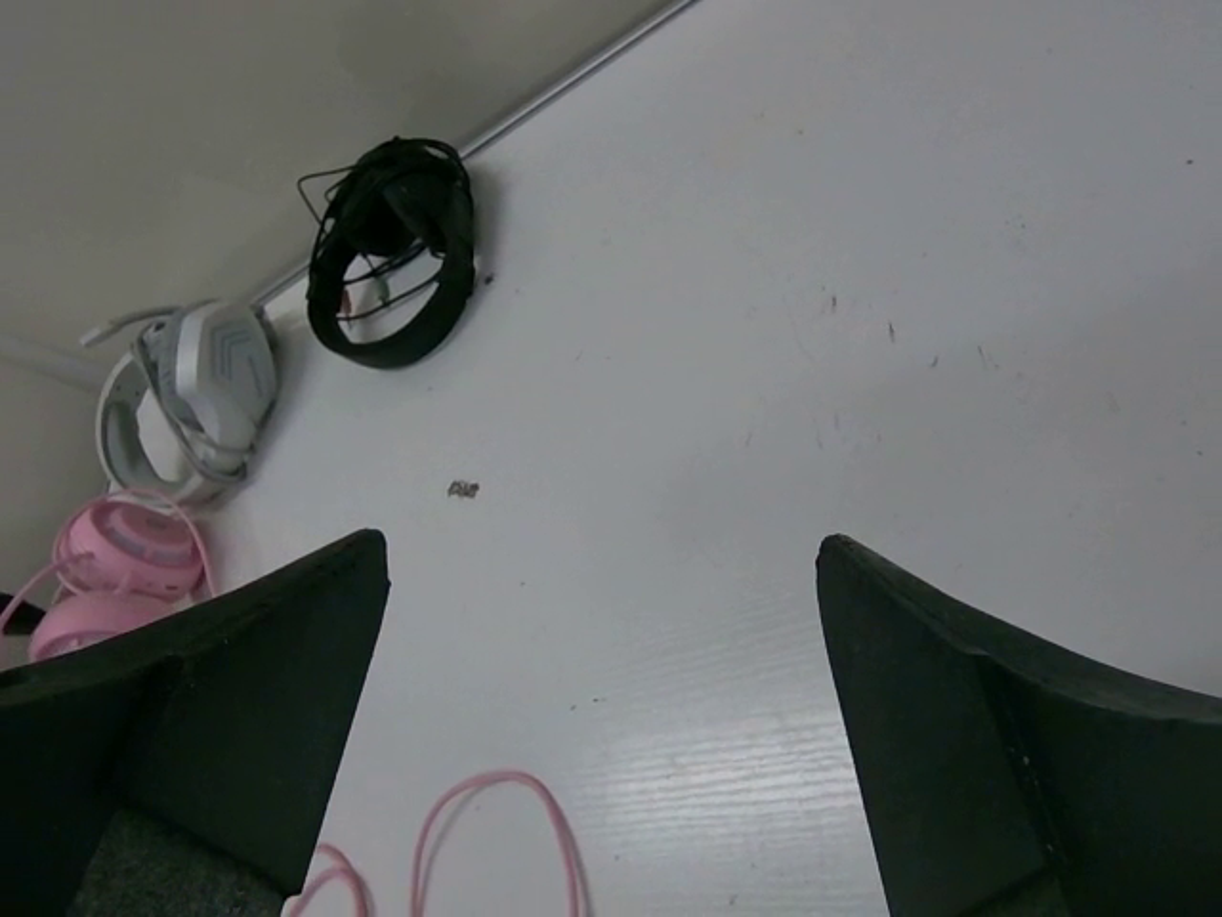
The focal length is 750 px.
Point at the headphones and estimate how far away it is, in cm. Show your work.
Location: (401, 201)
Endpoints: (391, 140), (391, 367)
Apparent size = 367 - 140 = 227 px
True size ≈ 17.1 cm
Depth = focal length * true size / apparent size = 750 * 17.1 / 227 = 56.5 cm
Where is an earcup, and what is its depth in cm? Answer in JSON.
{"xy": [90, 619], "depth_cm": 55.0}
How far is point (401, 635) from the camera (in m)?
0.481
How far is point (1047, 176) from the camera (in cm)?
34.2
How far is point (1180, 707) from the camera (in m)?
0.066
